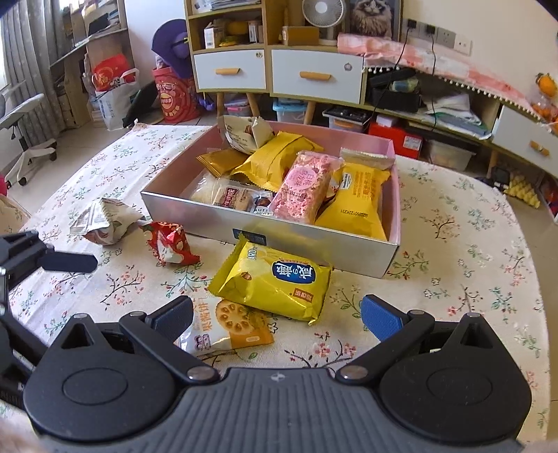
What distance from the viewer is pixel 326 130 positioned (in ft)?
1.093

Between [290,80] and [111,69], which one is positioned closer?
[290,80]

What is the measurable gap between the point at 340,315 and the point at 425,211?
181 millimetres

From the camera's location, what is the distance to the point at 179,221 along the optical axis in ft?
0.833

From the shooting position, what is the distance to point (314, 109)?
1.021m

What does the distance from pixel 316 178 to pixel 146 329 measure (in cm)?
19.3

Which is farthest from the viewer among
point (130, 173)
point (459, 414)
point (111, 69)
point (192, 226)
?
point (111, 69)

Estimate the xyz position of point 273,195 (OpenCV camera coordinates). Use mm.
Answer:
(-3, -43, 267)

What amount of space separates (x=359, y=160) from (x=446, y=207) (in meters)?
0.137

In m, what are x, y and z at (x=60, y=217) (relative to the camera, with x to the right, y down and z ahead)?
(-0.346, -0.031, 0.307)

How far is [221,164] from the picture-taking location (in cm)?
29.8

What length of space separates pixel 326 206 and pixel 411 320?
16.6 cm

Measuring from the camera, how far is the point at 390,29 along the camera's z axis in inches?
30.33

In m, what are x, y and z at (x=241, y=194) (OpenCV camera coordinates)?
(-0.034, -0.042, 0.253)

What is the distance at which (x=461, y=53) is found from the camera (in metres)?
0.702

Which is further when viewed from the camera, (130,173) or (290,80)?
(290,80)

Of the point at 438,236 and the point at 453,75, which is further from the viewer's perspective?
the point at 453,75

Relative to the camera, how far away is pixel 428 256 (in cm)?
23.4

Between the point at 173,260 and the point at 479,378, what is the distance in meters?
0.231

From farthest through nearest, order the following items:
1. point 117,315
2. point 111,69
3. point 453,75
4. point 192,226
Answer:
point 111,69 > point 453,75 > point 192,226 > point 117,315

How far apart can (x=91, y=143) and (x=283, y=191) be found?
1.762m

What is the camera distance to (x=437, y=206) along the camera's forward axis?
0.936 ft

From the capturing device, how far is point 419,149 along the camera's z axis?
0.905 meters
